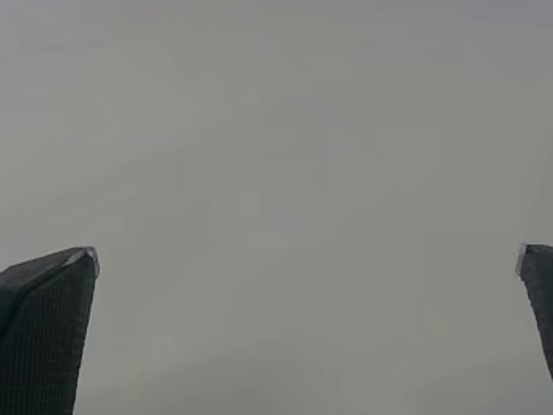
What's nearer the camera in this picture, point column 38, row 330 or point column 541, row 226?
Point column 38, row 330

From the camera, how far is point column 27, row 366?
0.072 metres

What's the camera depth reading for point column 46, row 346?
0.079 metres

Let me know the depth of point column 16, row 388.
0.069 metres

